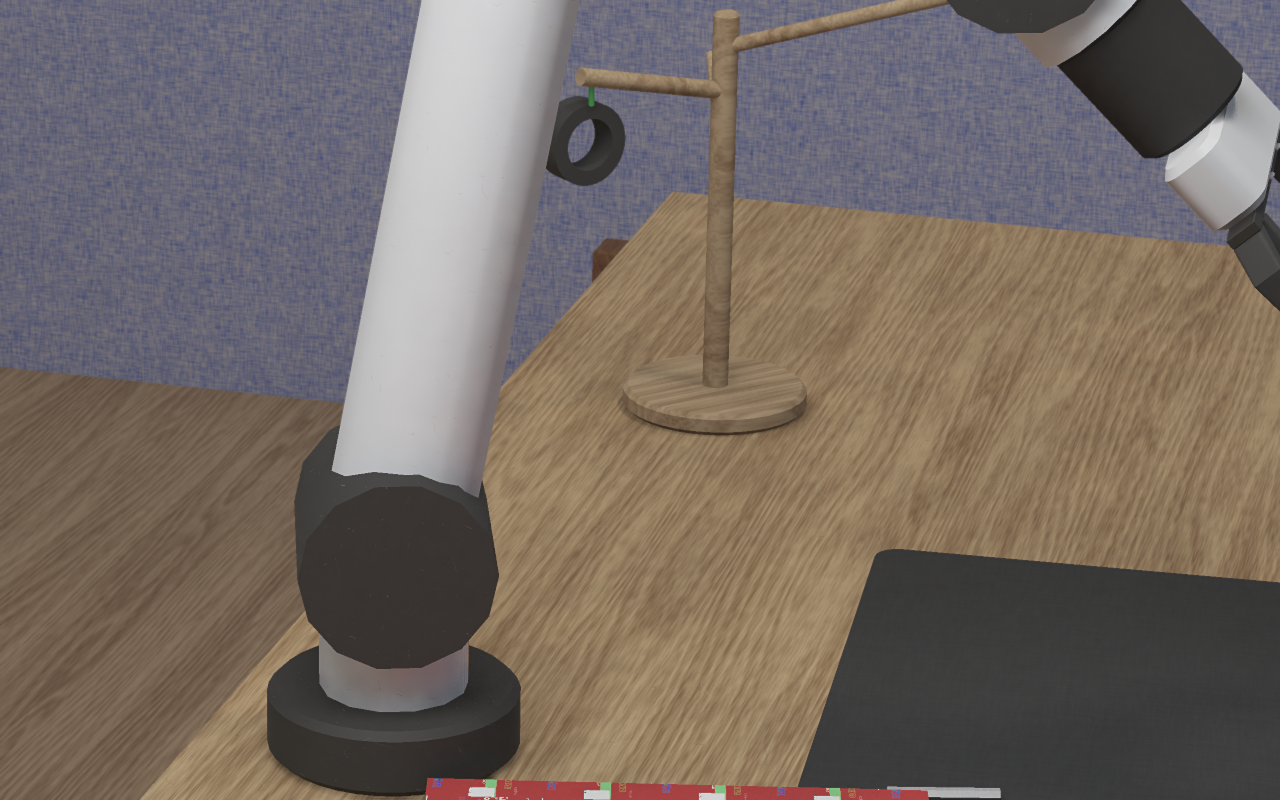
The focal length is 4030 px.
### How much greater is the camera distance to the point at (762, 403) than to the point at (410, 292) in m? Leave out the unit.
0.56

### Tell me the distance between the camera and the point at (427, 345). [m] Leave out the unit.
1.93

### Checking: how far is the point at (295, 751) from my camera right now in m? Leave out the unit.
1.99

